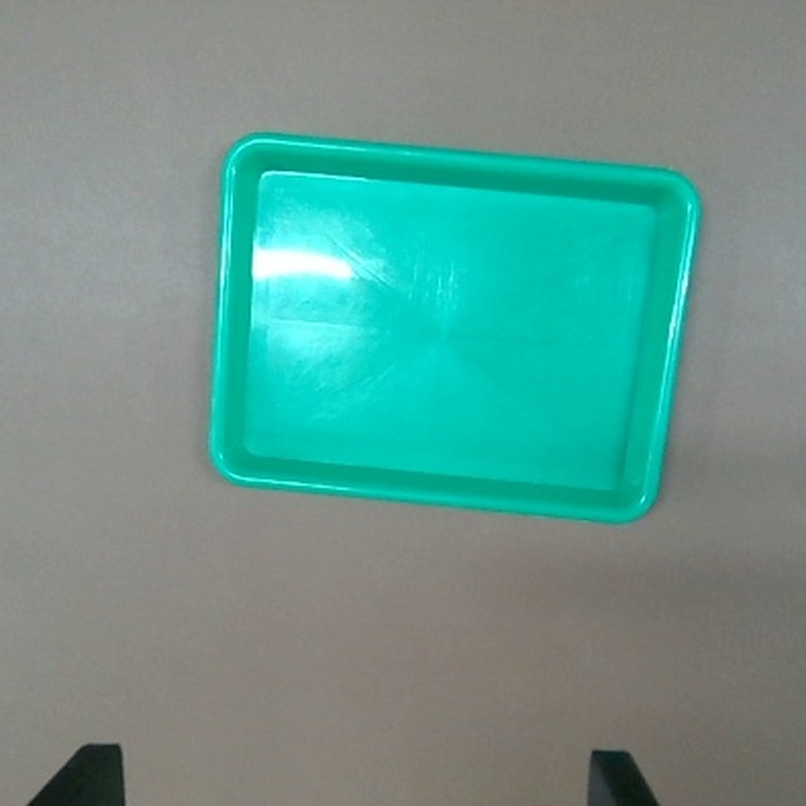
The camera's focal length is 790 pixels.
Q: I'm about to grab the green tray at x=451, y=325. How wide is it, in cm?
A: About 34 centimetres.
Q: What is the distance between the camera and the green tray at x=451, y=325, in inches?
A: 23 inches.
